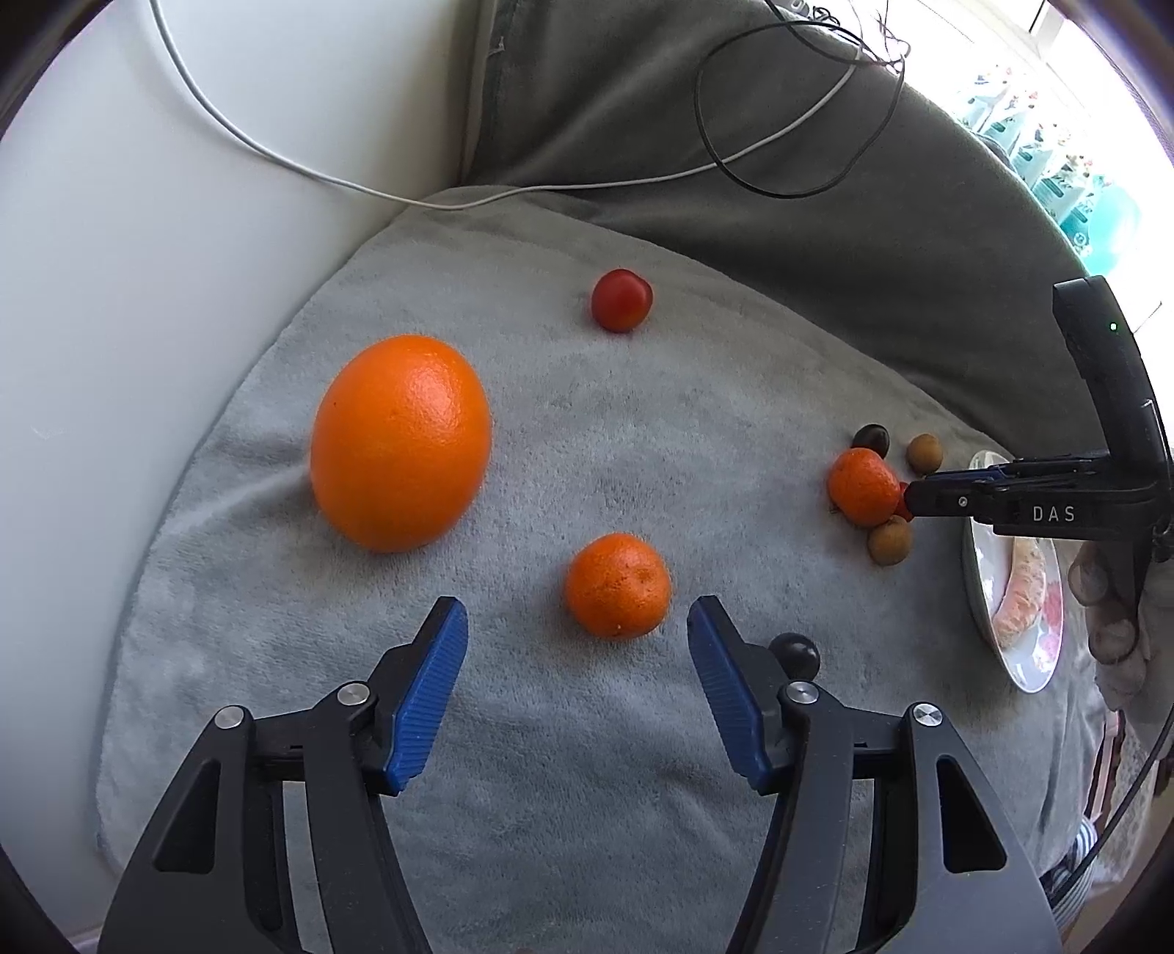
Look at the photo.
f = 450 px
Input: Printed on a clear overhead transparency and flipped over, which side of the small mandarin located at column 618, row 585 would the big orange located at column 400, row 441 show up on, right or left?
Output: right
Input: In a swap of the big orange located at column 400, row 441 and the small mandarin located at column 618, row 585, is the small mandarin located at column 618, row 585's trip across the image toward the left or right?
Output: left
